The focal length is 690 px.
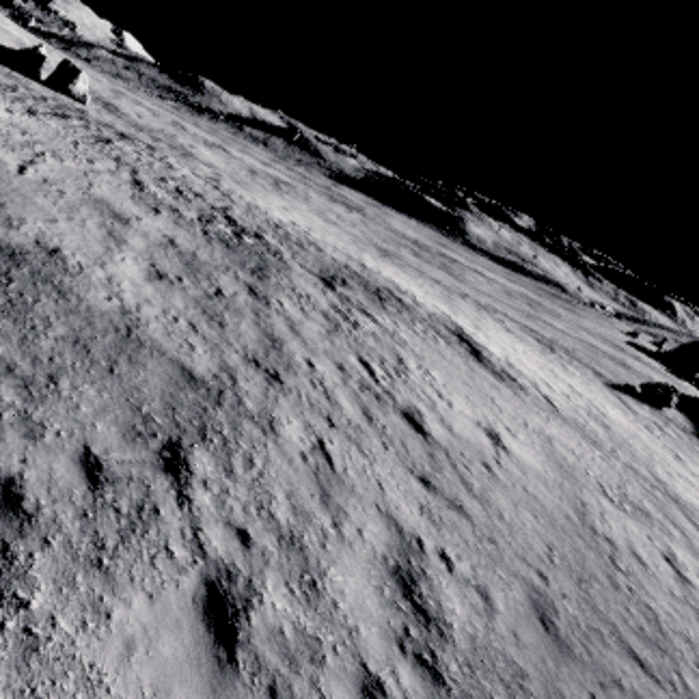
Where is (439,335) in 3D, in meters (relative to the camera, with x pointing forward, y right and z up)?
(24.57, 3.17, 0.61)

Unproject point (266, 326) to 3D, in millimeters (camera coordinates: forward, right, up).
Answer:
(15412, -1855, 573)

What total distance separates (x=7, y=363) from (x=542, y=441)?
565 inches

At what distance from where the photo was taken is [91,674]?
6343 mm

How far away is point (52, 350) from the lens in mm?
9916

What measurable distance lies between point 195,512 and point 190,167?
28.6 meters

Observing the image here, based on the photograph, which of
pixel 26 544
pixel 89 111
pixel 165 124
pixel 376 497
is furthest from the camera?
pixel 165 124

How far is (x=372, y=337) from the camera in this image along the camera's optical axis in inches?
753

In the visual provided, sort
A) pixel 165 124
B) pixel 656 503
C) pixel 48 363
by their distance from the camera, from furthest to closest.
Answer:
pixel 165 124, pixel 656 503, pixel 48 363

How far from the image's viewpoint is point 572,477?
1806 centimetres

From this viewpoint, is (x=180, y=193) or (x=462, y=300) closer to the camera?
(x=180, y=193)

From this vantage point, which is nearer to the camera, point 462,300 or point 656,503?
point 656,503

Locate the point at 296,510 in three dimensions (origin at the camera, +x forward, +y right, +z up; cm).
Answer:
(992, -74, -219)

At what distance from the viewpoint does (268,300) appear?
17.3 meters

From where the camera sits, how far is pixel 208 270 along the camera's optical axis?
16.9 meters

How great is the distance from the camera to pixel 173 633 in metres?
7.17

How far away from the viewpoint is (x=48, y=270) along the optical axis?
38.6ft

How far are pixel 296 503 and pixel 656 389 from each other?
118 feet

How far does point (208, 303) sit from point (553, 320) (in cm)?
5559

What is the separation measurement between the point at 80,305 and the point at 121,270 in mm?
2573

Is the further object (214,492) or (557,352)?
(557,352)

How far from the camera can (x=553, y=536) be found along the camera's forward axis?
13997mm

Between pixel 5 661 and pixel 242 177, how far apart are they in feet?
161
